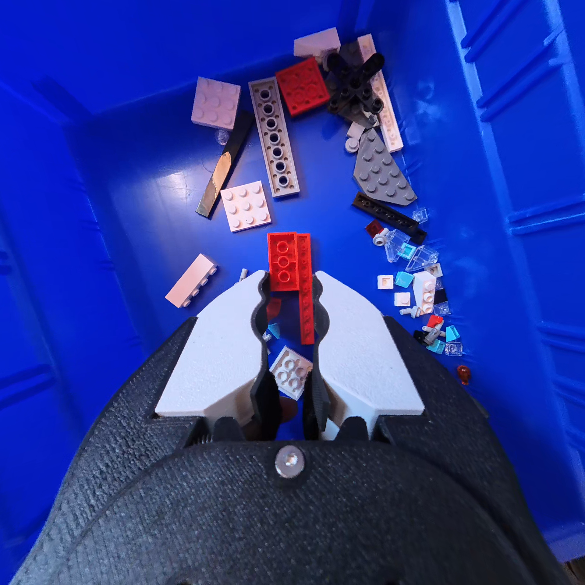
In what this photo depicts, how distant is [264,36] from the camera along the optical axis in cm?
12.8

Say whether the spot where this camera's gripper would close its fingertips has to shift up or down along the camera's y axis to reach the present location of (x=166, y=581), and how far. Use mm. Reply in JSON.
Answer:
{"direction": "down", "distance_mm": 52}

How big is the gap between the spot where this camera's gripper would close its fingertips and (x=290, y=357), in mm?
49

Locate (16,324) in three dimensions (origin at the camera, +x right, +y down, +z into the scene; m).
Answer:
(-0.103, 0.012, 0.092)

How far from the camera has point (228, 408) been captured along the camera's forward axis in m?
0.065

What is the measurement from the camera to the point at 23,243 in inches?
4.02

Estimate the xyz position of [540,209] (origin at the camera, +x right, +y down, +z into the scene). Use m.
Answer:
(0.088, -0.030, 0.087)

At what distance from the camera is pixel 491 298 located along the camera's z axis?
0.387ft

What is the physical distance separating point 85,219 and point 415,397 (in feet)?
0.582

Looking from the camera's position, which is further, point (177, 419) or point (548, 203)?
point (548, 203)

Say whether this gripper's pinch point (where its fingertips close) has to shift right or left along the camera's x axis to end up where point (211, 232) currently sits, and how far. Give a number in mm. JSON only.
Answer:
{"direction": "left", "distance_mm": 48}

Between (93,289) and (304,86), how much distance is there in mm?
159

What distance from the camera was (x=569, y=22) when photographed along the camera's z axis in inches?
2.70

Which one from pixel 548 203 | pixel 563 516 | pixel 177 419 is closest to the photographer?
pixel 177 419

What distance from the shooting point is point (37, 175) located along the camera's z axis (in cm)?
11.7

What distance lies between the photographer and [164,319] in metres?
0.148

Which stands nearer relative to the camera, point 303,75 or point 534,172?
point 534,172

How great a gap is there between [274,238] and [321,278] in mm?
40

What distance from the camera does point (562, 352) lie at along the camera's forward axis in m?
0.096

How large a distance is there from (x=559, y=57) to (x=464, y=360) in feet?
0.444

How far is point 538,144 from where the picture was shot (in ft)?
0.273

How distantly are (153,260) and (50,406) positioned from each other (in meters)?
0.082

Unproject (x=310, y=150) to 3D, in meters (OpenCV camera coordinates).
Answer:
(0.010, -0.084, 0.145)

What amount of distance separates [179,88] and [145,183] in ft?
0.188

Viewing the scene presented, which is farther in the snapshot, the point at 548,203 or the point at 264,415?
the point at 264,415

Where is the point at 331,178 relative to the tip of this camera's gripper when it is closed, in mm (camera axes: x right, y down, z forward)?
(24, -58, 2)

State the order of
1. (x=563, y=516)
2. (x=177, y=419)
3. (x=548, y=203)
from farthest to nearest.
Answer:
(x=563, y=516)
(x=548, y=203)
(x=177, y=419)
